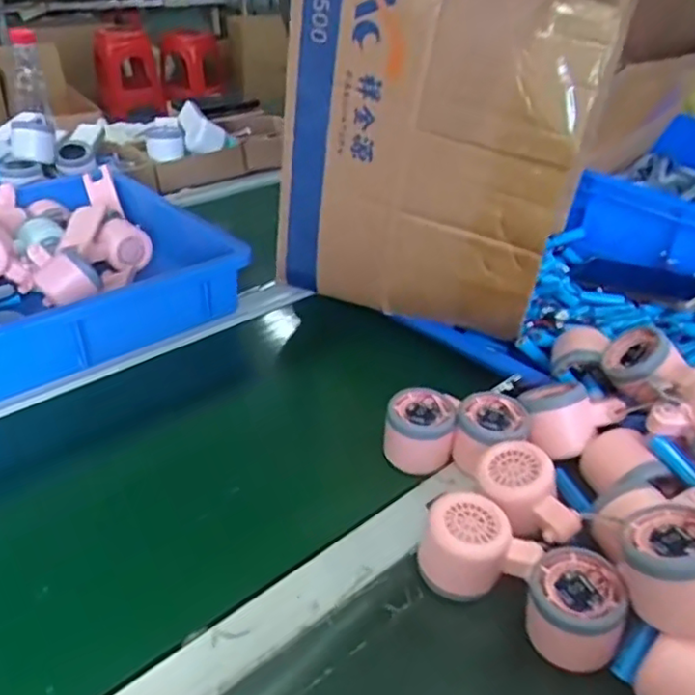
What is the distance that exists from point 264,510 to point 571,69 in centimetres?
67.1

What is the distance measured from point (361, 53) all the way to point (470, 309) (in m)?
0.251

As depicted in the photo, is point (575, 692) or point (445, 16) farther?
point (445, 16)

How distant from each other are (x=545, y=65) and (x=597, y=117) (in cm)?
33.1

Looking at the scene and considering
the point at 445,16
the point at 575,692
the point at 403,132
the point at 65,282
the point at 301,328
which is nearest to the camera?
the point at 575,692

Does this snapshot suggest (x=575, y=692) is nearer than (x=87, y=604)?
Yes

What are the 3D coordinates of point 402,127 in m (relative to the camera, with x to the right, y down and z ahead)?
(0.047, -0.190, 0.561)

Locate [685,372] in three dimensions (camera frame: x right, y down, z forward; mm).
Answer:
(274, 20, 525)

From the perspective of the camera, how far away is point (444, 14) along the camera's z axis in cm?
50.5

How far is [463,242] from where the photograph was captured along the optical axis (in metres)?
0.582

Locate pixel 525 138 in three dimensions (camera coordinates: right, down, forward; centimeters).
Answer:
(14.2, -16.6, 51.4)

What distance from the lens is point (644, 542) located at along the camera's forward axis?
377 mm

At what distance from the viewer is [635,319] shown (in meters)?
0.687

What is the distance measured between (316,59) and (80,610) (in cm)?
72.5

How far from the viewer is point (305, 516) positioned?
91.0 centimetres

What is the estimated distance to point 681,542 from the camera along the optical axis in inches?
14.34

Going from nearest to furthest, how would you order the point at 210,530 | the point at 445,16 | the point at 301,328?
the point at 445,16, the point at 301,328, the point at 210,530

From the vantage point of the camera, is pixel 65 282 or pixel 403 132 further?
pixel 65 282

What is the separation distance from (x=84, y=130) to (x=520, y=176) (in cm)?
82.1

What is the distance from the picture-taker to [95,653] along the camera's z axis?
2.773 ft

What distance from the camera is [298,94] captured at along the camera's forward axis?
1.952 ft

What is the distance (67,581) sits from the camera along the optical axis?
0.838 metres

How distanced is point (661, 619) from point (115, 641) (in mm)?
726
